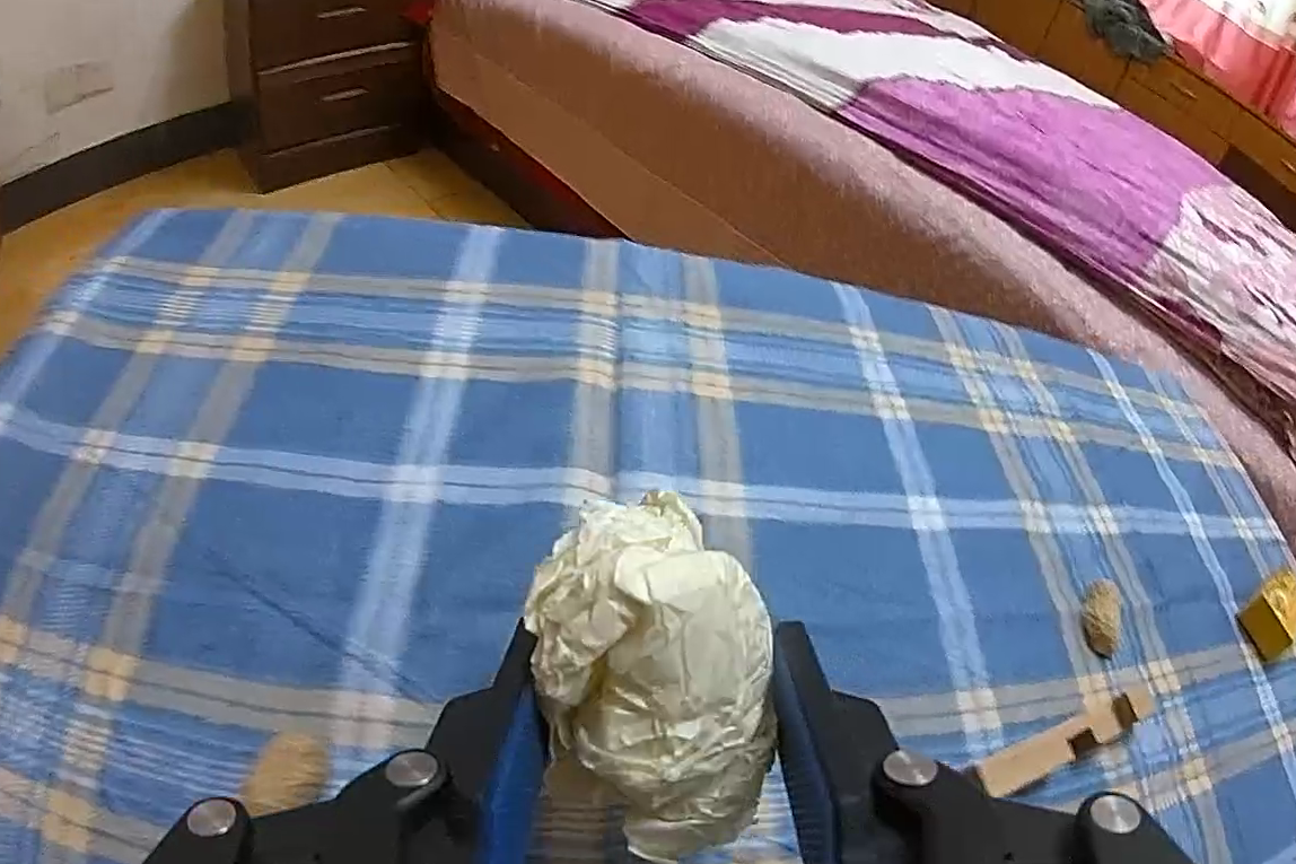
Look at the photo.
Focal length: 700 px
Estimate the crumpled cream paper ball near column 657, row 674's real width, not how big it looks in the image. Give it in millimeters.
37 mm.
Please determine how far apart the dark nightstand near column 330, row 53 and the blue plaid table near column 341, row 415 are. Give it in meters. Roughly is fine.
1.40 m.
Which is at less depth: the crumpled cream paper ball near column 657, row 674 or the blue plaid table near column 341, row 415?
The crumpled cream paper ball.
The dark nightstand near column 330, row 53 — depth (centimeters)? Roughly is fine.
113 cm.
